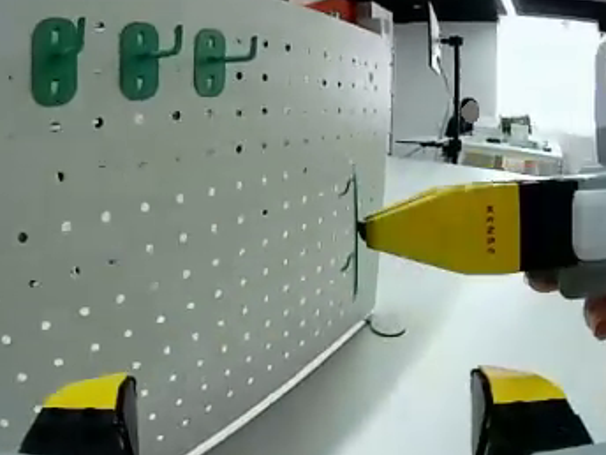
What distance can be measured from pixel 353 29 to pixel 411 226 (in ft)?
1.004

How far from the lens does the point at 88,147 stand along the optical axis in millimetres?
169

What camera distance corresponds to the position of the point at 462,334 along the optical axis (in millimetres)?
467

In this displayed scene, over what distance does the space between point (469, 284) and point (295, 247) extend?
1.336ft

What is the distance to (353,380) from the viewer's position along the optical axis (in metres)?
0.395

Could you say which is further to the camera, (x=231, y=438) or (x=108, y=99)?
(x=231, y=438)

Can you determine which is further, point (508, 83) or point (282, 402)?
point (508, 83)

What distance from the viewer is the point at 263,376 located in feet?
1.114

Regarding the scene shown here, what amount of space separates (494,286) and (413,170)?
1150 mm

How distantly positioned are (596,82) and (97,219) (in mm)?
268

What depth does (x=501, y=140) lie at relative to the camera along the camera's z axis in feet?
11.286

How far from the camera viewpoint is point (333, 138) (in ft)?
1.146

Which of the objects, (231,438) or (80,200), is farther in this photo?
(231,438)

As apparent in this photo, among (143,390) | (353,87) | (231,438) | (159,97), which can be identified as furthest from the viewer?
(353,87)

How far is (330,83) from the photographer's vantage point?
0.326m

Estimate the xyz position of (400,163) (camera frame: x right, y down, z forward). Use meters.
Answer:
(0.497, -0.323, 1.831)

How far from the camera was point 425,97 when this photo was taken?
16.000 feet

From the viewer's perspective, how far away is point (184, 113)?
21.2 centimetres

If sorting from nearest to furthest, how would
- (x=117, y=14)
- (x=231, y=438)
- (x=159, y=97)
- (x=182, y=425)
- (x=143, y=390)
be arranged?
1. (x=117, y=14)
2. (x=159, y=97)
3. (x=143, y=390)
4. (x=182, y=425)
5. (x=231, y=438)

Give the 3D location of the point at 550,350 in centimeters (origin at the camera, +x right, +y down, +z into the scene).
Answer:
(33.4, 17.2, 40.6)

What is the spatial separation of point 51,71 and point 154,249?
4.80 inches

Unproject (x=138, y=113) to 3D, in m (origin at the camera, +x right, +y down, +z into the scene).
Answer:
(-0.093, -0.063, 0.188)

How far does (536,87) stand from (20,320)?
221.93 inches
